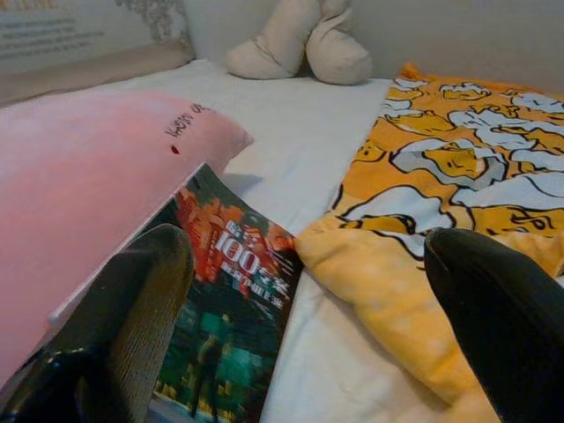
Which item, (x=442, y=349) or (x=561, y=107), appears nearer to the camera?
(x=442, y=349)

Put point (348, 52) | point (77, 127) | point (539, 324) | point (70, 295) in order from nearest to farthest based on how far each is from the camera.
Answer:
point (539, 324) → point (70, 295) → point (77, 127) → point (348, 52)

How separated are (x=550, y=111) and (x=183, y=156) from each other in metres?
0.89

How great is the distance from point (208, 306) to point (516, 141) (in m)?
0.66

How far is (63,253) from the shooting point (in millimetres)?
220

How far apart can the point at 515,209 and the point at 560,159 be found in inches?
9.31

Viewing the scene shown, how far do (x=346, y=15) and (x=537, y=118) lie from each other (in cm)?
58.3

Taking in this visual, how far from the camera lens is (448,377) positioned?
0.22 meters

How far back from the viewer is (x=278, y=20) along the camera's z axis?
3.535 feet

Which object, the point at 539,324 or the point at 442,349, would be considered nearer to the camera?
the point at 539,324

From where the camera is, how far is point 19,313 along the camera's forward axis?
19.7cm

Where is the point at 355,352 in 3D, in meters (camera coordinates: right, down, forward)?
(0.057, 0.107, 0.268)

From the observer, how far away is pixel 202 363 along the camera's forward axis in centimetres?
23.1

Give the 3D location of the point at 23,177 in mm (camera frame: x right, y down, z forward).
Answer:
(-178, -22, 251)

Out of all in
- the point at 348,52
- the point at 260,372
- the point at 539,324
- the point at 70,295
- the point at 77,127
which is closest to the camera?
the point at 539,324

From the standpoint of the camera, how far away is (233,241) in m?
0.32

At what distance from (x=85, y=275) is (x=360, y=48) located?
3.386 feet

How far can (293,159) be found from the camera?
59.8cm

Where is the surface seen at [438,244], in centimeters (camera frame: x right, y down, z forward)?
(4.2, 0.9, 9.4)

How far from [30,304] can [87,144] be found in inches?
5.42

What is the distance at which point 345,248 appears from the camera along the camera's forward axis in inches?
12.26

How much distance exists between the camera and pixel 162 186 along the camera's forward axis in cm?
29.3

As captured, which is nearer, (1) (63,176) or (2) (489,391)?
(2) (489,391)
